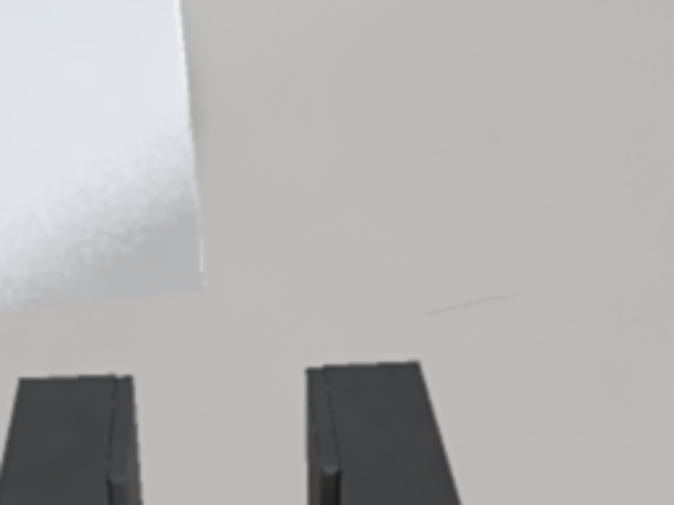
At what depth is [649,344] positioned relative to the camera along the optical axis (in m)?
0.308

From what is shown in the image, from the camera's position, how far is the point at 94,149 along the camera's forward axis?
0.230 metres

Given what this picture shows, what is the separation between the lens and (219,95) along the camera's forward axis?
27.0cm

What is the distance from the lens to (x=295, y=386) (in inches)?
11.94

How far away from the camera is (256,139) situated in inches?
10.85

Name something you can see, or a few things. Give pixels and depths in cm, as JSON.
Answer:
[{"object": "block", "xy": [61, 71], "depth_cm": 22.3}]

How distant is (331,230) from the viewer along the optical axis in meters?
0.287

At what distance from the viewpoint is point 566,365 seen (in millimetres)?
308

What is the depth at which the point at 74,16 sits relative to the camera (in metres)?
0.219
